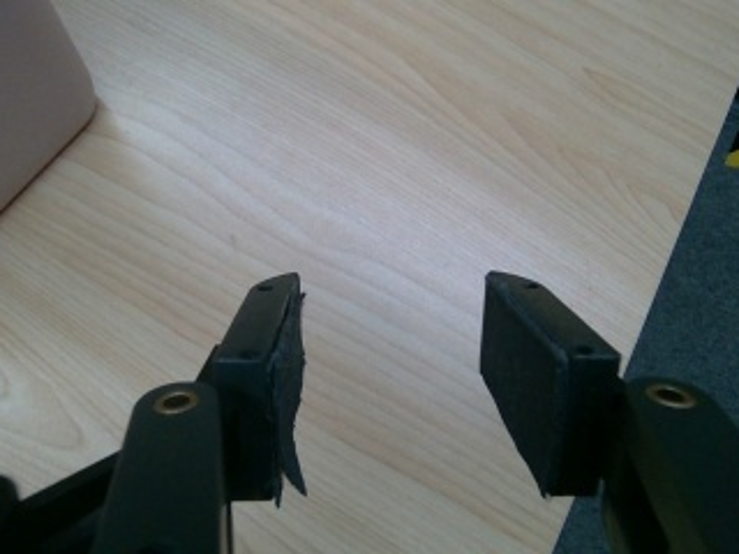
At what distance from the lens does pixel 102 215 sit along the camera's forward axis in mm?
220

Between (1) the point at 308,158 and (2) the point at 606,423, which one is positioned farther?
(1) the point at 308,158

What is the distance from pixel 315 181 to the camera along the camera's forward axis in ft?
0.784

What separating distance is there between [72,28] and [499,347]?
27.1 cm

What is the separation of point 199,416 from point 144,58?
0.242m

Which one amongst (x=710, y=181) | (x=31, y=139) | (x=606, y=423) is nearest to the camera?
(x=606, y=423)

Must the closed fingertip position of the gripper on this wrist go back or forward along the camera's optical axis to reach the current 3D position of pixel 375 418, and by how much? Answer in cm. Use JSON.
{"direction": "forward", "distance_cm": 9.6}

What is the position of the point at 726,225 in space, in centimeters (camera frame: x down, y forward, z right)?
(-10.7, 104.7, 73.1)

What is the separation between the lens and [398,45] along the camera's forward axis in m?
0.270

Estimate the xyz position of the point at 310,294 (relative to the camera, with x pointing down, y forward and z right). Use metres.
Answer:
(0.008, 0.221, -0.026)

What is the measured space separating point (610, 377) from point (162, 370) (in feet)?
0.588

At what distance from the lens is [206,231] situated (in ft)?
0.736

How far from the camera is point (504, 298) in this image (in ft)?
0.308

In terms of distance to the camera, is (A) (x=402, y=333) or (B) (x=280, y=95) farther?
(B) (x=280, y=95)

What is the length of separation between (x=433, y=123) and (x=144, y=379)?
182 millimetres

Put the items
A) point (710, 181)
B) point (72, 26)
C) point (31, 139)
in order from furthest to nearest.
point (710, 181)
point (72, 26)
point (31, 139)

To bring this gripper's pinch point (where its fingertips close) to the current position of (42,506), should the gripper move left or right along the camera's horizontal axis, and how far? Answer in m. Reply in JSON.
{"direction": "left", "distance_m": 0.044}

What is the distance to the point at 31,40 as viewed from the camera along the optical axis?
177 mm

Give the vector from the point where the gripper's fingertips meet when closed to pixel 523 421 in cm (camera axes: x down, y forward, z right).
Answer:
(1.8, -2.7, 2.1)

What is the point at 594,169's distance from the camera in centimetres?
26.1

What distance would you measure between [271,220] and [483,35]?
161 millimetres

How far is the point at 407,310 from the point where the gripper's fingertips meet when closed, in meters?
0.113

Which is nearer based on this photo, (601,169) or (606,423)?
(606,423)

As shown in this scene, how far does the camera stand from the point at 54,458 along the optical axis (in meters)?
0.188

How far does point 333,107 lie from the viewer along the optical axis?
0.830ft

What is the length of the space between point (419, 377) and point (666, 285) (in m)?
0.954

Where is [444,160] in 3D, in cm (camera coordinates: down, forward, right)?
(-5.8, 25.2, 3.7)
